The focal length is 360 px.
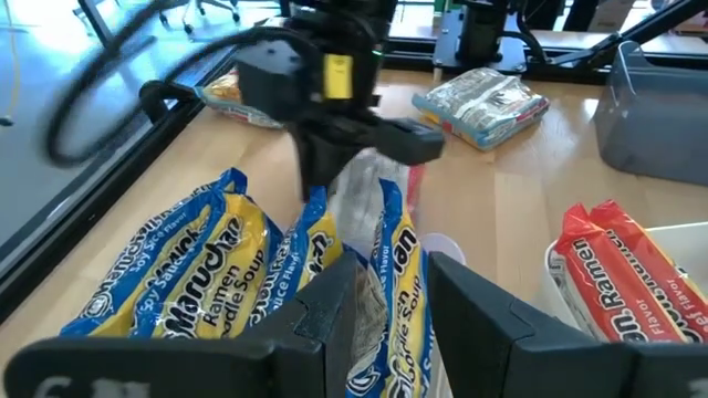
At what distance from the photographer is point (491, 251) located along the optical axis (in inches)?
12.36

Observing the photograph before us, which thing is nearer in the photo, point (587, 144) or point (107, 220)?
point (107, 220)

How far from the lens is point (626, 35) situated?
0.442 meters

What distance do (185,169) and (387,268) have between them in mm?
316

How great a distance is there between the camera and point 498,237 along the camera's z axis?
32.5 cm

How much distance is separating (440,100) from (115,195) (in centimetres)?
37.7

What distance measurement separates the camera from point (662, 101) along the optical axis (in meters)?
0.338

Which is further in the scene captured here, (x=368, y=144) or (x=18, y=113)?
(x=18, y=113)

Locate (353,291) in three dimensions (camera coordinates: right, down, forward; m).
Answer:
(-0.001, 0.022, 0.087)

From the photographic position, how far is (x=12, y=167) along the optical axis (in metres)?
1.811

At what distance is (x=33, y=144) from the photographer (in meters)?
1.951

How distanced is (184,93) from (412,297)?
43.0 cm

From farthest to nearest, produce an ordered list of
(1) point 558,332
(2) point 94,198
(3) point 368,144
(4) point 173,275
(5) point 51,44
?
(5) point 51,44, (2) point 94,198, (3) point 368,144, (4) point 173,275, (1) point 558,332

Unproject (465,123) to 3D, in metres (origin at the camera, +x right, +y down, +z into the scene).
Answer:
(0.121, -0.089, 0.400)

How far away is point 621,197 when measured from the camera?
0.352 m

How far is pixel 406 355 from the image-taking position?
0.576 feet

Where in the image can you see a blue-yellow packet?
[365,275]

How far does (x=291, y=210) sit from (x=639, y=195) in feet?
1.139
